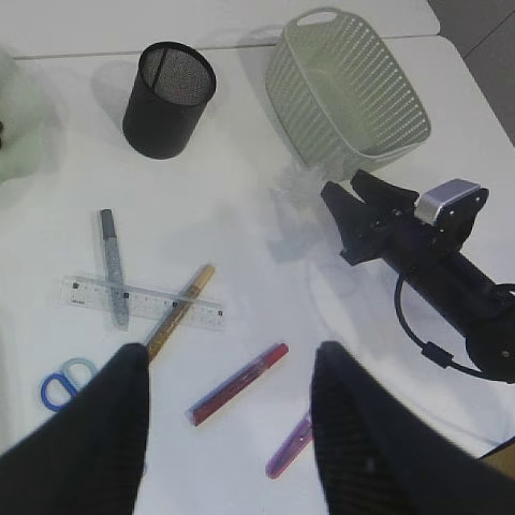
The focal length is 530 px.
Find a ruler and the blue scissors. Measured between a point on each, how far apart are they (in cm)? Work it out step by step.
Ruler: pixel (83, 292), depth ≈ 51.5 cm
Blue scissors: pixel (65, 378), depth ≈ 48.7 cm
Offset in the image plane ≈ 7.6 cm
Depth offset = 51.5 - 48.7 = 2.8 cm
Straight-line distance = √(offset in the image plane² + depth offset²) = √(7.6² + 2.8²) = 8.1 cm
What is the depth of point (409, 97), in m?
0.692
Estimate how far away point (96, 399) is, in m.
0.091
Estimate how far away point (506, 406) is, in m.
0.654
